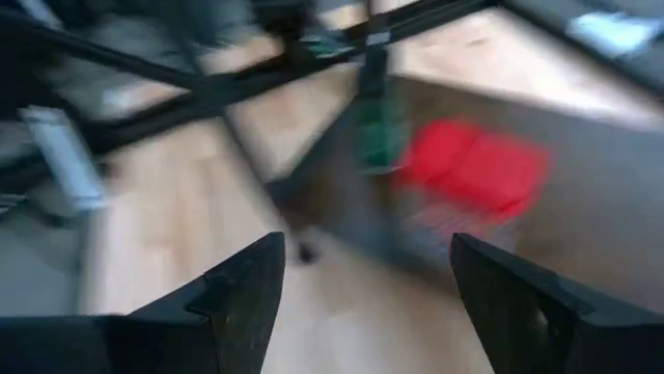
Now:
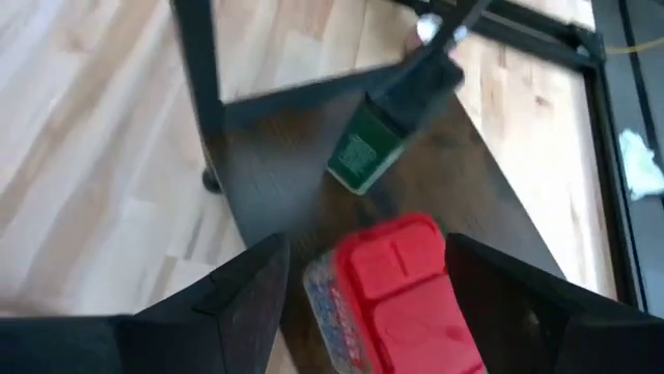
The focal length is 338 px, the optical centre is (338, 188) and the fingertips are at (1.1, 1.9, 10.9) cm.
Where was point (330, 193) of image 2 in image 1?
[378, 184]
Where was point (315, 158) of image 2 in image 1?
[351, 174]
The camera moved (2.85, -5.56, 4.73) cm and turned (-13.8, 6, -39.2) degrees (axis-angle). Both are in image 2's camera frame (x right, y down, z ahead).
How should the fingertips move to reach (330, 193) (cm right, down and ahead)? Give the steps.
Match in image 1: (378, 184)
Lens distortion: small
With the camera's turn undone = (378, 184) rotated by (13.8, -6, 39.2) degrees = (366, 123)
Parallax in y = 123 - 193 = -70 px
Pixels from centre = 123 - 188 = -65 px
Depth = (focal length * move down - pixels from centre * move ahead) / parallax = (338 * (-5.56) - (-65) * 4.73) / (-70) = (-1879.28 - (-307.45)) / (-70) = -1571.83 / (-70) = 22.5 cm
Right of the camera = (x - centre x) * depth / focal length = (330 - 338) * 22.5 / 338 = -0.5 cm
Down from the camera = (y - centre y) * depth / focal length = (193 - 188) * 22.5 / 338 = 0.3 cm
From the fingertips = (right, down, depth) - fingertips = (-0.5, 0.3, 22.5) - (1.1, 1.9, 10.9) = (-1.6, -1.6, 11.6) cm
Between the fingers? no
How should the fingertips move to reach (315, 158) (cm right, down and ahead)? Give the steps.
Match in image 1: (351, 174)
Lens distortion: small
With the camera's turn undone = (351, 174) rotated by (13.8, -6, 39.2) degrees = (352, 96)
Parallax in y = 96 - 158 = -62 px
Pixels from centre = 96 - 188 = -92 px
Depth = (focal length * move down - pixels from centre * move ahead) / parallax = (338 * (-5.56) - (-92) * 4.73) / (-62) = (-1879.28 - (-435.16)) / (-62) = -1444.12 / (-62) = 23.3 cm
Right of the camera = (x - centre x) * depth / focal length = (315 - 338) * 23.3 / 338 = -1.6 cm
Down from the camera = (y - centre y) * depth / focal length = (158 - 188) * 23.3 / 338 = -2.1 cm
From the fingertips = (right, down, depth) - fingertips = (-1.6, -2.1, 23.3) - (1.1, 1.9, 10.9) = (-2.7, -4.0, 12.4) cm
Between the fingers? no
